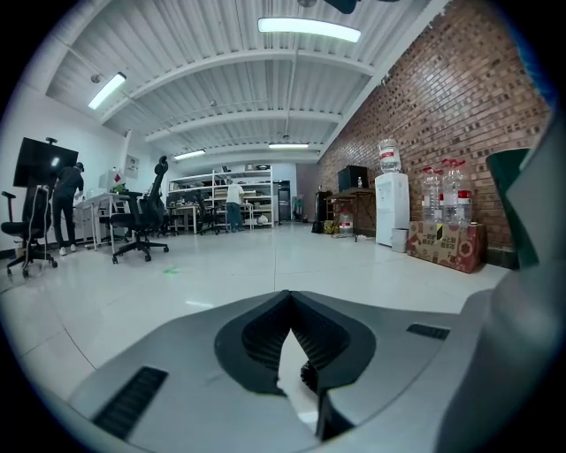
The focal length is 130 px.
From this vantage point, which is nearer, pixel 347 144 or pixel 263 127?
pixel 347 144

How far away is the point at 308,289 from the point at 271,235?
2.103m

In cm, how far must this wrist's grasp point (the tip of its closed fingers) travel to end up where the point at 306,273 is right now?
76.7

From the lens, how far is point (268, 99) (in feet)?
7.426

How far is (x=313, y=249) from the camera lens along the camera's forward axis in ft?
4.814

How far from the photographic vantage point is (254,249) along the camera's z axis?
1.548 metres

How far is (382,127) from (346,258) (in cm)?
201.8

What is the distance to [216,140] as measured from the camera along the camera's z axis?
3.620 metres

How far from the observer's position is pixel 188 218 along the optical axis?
4023 mm

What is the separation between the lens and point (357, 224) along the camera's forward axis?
94.36 inches

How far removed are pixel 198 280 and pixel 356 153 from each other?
10.032 ft

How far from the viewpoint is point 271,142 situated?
412.8 centimetres

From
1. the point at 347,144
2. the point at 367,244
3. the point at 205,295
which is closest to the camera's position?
the point at 205,295

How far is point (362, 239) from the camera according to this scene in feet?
6.144

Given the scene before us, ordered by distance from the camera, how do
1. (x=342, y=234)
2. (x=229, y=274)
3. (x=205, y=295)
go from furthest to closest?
(x=342, y=234)
(x=229, y=274)
(x=205, y=295)

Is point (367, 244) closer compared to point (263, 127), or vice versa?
point (367, 244)

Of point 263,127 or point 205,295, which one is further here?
point 263,127

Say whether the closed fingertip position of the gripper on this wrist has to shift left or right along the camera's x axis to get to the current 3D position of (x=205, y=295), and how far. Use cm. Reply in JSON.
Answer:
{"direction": "left", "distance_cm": 39.7}

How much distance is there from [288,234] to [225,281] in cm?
205.2

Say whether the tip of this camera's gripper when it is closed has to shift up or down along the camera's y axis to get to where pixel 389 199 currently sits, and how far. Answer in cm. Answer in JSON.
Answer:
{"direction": "up", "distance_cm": 29.8}

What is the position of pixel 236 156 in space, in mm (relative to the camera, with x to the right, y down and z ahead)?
(-1780, -2395, 4437)

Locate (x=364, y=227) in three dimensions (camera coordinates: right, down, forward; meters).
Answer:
(1.452, 0.112, 2.238)

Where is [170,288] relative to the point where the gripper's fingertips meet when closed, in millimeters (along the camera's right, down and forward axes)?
(-633, 312, 437)

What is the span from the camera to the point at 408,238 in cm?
96.1

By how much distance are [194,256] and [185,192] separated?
149.47 inches

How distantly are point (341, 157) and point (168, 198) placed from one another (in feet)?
17.237

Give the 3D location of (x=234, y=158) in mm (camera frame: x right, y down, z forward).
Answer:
(-1838, -2290, 4432)
